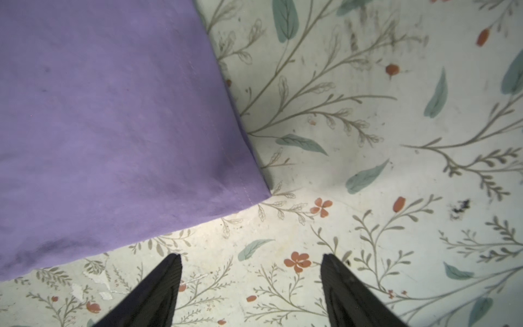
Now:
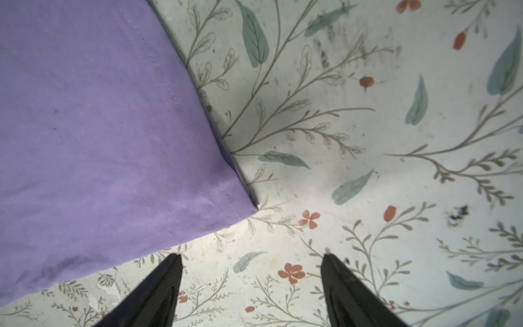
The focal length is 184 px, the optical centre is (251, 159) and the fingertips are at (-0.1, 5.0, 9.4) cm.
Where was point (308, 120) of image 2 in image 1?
[331, 104]
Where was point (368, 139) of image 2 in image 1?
[387, 129]
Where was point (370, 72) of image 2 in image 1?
[397, 60]
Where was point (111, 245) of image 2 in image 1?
[105, 228]
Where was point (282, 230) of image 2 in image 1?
[293, 217]
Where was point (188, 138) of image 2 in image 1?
[204, 114]
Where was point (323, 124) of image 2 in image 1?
[345, 110]
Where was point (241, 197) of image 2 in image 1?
[256, 181]
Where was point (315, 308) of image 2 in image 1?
[317, 297]
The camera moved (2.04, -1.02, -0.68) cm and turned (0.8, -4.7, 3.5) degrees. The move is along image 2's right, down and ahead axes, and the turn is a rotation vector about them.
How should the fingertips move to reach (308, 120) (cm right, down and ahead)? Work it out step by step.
Match in image 1: (331, 104)
Lens distortion: small
With the camera's turn undone = (331, 104) rotated by (-0.8, 4.7, -3.5) degrees = (346, 99)
Shift in x = 346 - 308 = 38 px
Pixels from centre = 346 - 251 = 95 px
Depth = (focal length * move right - pixels from centre * move ahead) / shift = (184 * 2.04 - 95 * (-0.68)) / 38 = (375.36 - (-64.6)) / 38 = 439.96 / 38 = 11.6 cm
Right of the camera: about 3.6 cm
Down from the camera: about -2.3 cm
From the fingertips = (right, down, depth) - fingertips = (3.6, -2.3, 11.6) - (-0.1, 5.0, 9.4) = (3.7, -7.3, 2.2) cm
Between the fingers? no
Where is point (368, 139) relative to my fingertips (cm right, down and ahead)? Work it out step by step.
Match in image 1: (387, 129)
Lens distortion: small
With the camera's turn undone = (387, 129) rotated by (-0.8, 4.7, -3.5) degrees = (409, 120)
Shift in x = 409 - 368 = 41 px
Pixels from centre = 409 - 251 = 158 px
Depth = (focal length * move right - pixels from centre * move ahead) / shift = (184 * 2.04 - 158 * (-0.68)) / 41 = (375.36 - (-107.44)) / 41 = 482.8 / 41 = 11.8 cm
Right of the camera = (x - centre x) * depth / focal length = (368 - 251) * 11.8 / 184 = 7.5 cm
Down from the camera = (y - centre y) * depth / focal length = (139 - 159) * 11.8 / 184 = -1.3 cm
From the fingertips = (right, down, depth) - fingertips = (7.5, -1.3, 11.8) - (-0.1, 5.0, 9.4) = (7.6, -6.3, 2.4) cm
Between the fingers? no
